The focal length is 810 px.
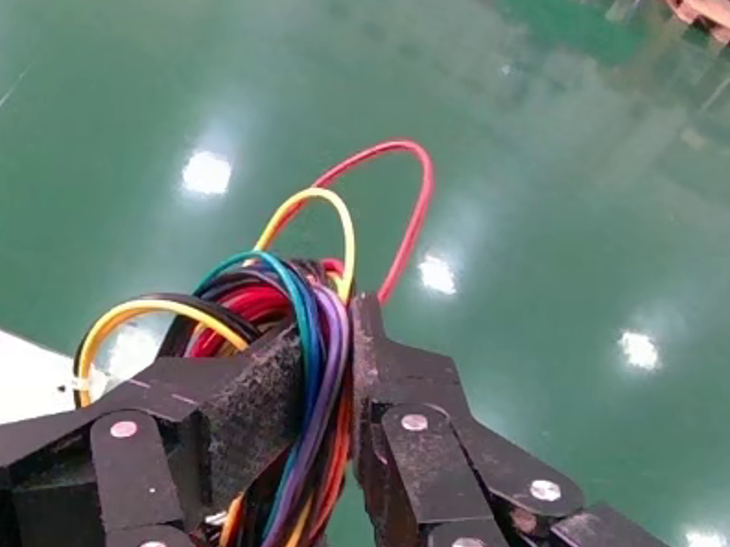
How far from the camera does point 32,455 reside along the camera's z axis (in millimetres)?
105

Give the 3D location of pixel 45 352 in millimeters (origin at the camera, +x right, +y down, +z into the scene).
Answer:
(-112, 28, 271)

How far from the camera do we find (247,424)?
135 mm

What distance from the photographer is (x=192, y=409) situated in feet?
0.393

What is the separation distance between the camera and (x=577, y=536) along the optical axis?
9.5cm

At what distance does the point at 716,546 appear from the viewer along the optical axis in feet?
5.408

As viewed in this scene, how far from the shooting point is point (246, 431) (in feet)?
0.442

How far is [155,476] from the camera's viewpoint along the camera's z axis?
101 millimetres

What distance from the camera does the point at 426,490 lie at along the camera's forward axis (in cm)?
10.0

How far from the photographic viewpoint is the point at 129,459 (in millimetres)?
104
